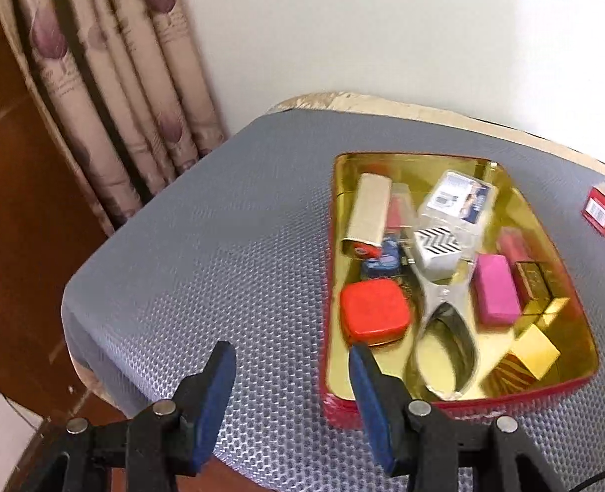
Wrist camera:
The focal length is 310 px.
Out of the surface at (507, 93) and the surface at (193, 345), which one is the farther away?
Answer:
The surface at (507, 93)
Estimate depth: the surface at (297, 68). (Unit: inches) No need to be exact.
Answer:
Around 23 inches
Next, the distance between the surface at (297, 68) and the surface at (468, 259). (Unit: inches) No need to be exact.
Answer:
Around 22 inches
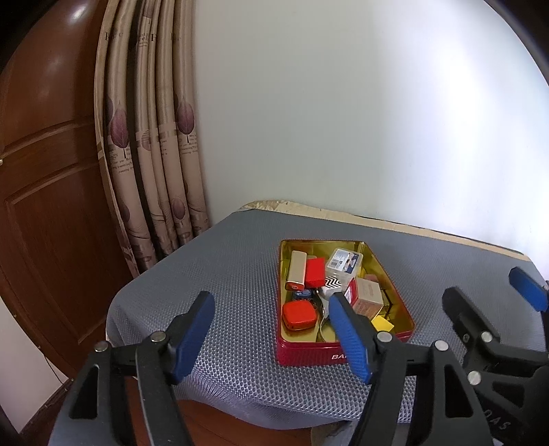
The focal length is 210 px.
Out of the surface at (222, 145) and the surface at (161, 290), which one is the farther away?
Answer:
The surface at (222, 145)
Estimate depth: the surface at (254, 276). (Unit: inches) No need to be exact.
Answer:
Around 15 inches
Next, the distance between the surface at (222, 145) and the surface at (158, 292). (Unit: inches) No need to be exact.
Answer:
Around 24 inches
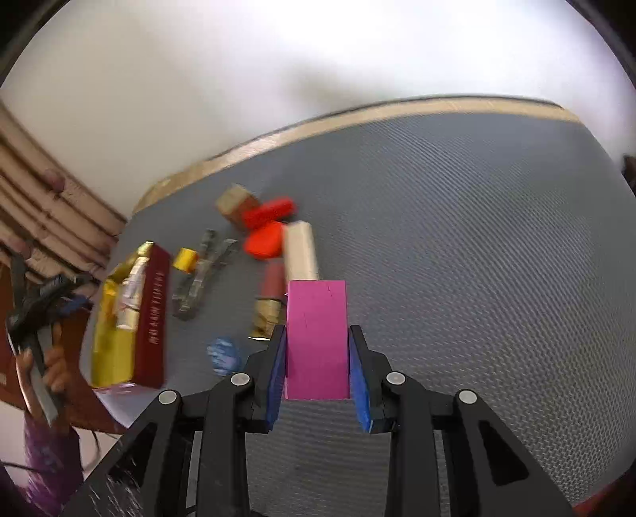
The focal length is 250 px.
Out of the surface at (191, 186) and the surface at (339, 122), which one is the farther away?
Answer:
The surface at (191, 186)
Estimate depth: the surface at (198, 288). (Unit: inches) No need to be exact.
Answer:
Around 12 inches
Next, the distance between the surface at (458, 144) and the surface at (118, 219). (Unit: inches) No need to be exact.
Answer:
Around 45 inches
